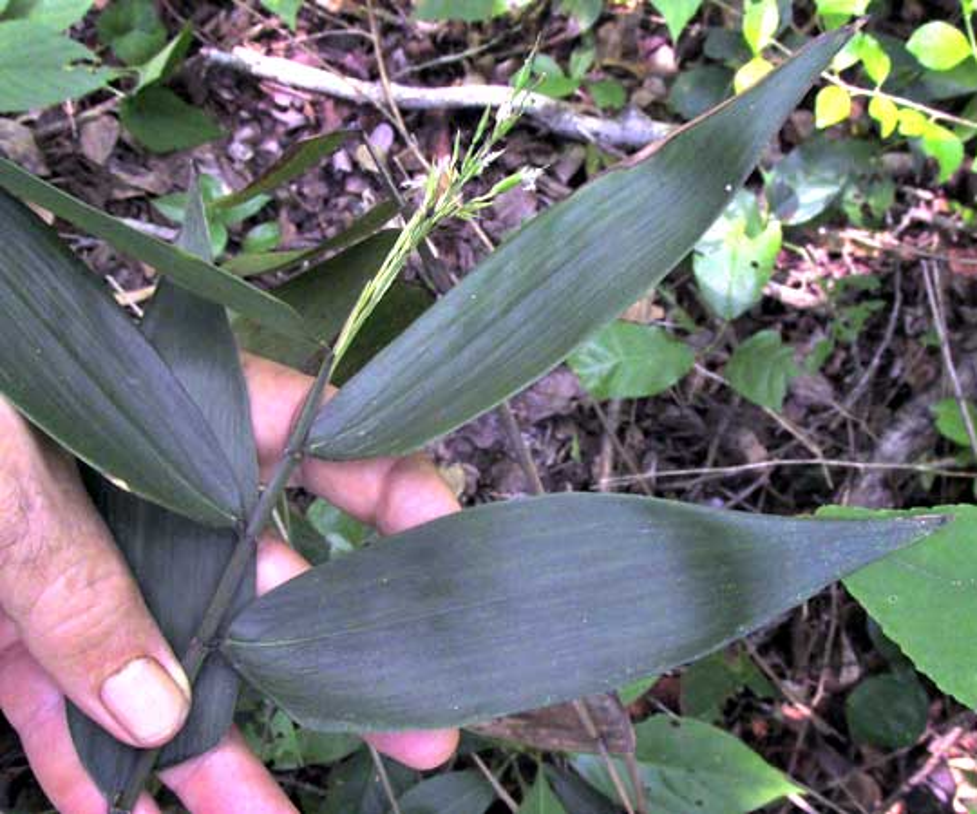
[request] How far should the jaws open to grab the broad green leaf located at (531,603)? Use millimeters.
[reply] approximately 39mm
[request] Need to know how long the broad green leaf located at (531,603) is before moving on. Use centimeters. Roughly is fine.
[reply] approximately 14cm
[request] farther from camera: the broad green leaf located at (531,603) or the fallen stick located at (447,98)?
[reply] the fallen stick
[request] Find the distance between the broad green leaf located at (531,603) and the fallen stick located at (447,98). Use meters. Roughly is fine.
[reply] approximately 0.28m
